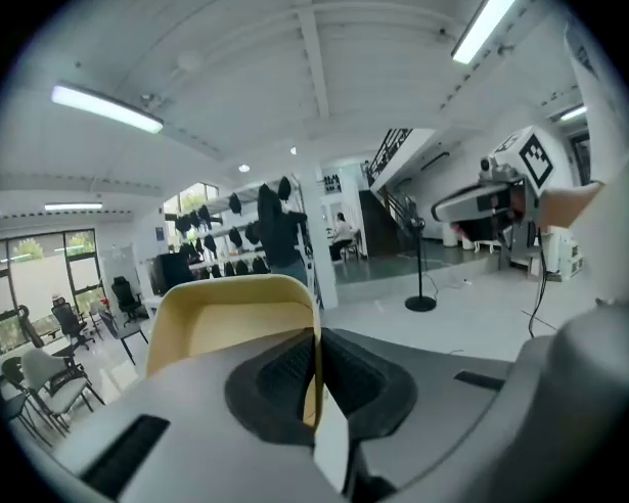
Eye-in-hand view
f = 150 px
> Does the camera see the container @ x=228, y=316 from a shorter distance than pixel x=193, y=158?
yes
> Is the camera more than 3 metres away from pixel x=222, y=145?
no
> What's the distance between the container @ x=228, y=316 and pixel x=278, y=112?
around 2.23 metres
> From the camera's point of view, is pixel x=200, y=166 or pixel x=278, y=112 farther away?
pixel x=200, y=166
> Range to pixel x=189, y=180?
around 2.27 metres
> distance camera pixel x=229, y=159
around 2.15 metres
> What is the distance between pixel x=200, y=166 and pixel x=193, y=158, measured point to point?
around 0.24 metres
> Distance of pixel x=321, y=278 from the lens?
around 2.05 metres
